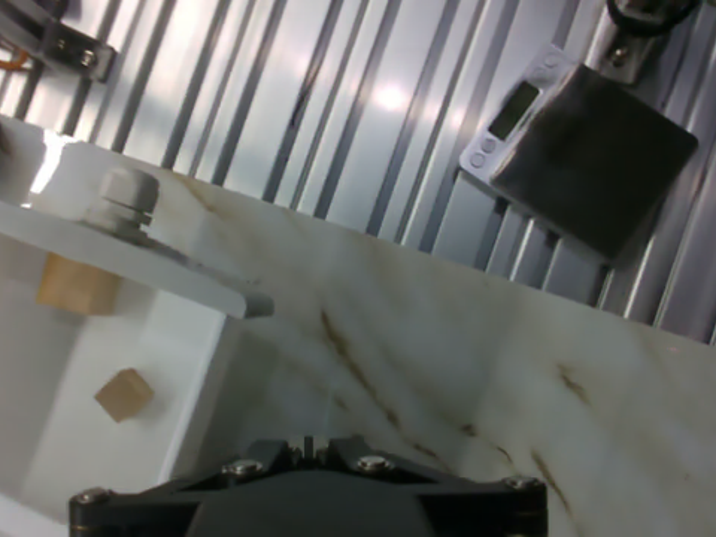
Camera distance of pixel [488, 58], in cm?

48.8

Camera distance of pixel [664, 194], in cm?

46.7

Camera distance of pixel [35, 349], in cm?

37.8

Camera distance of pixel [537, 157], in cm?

47.0

